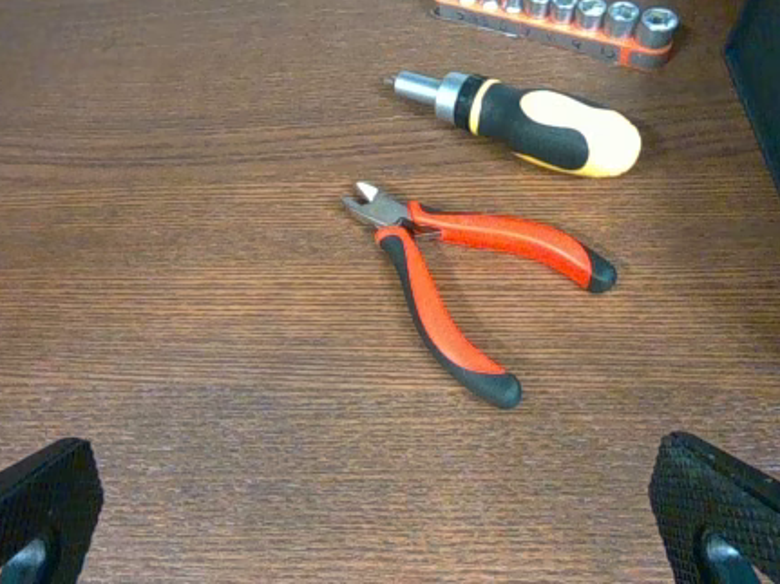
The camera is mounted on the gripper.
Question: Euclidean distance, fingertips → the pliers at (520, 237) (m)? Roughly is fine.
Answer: 0.14 m in a straight line.

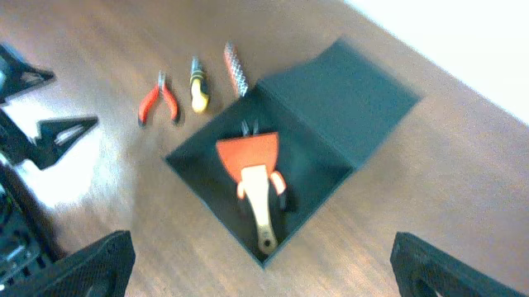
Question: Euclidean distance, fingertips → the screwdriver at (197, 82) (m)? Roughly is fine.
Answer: 0.43 m in a straight line.

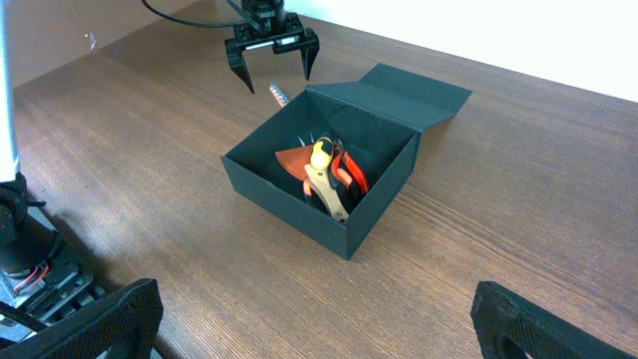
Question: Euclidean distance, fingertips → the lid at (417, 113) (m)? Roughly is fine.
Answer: 0.43 m in a straight line.

